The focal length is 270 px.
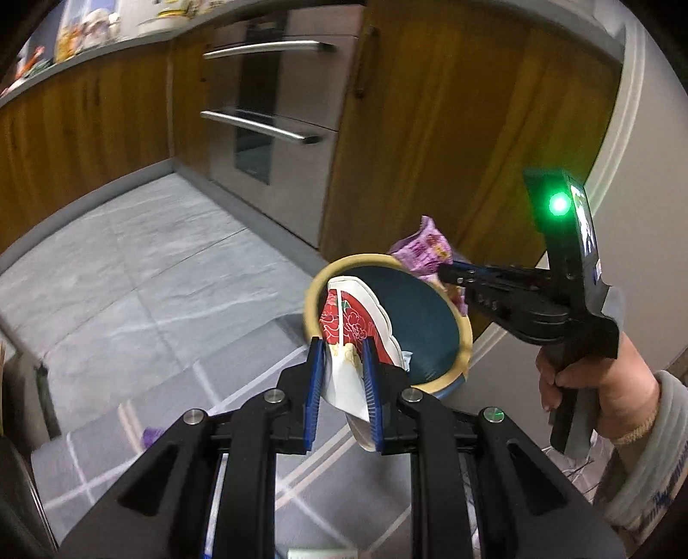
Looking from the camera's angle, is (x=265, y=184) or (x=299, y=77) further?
(x=265, y=184)

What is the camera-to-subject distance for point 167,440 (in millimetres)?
48

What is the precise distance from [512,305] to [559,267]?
39 mm

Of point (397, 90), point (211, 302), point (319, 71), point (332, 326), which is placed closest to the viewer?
point (332, 326)

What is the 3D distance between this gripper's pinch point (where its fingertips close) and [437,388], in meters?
0.23

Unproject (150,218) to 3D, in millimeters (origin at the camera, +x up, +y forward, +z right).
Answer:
(260, 857, -780)

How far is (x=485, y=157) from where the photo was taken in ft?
1.08

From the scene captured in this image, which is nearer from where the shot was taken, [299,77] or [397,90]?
[397,90]

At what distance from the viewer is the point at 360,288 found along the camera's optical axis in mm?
146

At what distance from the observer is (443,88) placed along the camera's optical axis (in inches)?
12.12

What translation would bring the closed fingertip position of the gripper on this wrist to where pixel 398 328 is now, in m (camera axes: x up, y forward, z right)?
(-0.064, 0.410, 0.122)

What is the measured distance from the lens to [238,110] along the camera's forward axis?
61.2 cm

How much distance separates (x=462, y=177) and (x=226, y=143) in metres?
0.73

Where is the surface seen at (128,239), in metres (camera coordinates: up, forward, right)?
(0.158, 0.749, -0.798)

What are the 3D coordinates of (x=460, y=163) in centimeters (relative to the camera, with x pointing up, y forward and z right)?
(18.8, 36.0, 19.1)

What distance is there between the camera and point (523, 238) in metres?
0.35

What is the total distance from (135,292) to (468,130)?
89.0 centimetres

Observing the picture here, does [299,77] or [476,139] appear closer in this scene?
[476,139]

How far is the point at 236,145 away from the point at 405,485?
2.946 feet

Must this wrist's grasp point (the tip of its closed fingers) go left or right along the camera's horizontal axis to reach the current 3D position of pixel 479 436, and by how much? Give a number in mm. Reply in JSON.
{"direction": "right", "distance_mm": 39}

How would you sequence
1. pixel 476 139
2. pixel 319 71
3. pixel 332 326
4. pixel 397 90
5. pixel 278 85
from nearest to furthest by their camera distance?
pixel 332 326 < pixel 476 139 < pixel 397 90 < pixel 319 71 < pixel 278 85

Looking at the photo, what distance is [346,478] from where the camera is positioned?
234mm

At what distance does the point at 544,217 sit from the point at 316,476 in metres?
0.31

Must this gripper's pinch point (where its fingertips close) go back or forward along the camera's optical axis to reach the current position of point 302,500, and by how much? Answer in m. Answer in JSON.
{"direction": "forward", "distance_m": 0.078}

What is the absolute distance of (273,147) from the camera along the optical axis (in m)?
0.60

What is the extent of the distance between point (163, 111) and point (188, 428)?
1447mm

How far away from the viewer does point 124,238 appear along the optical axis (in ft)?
2.46
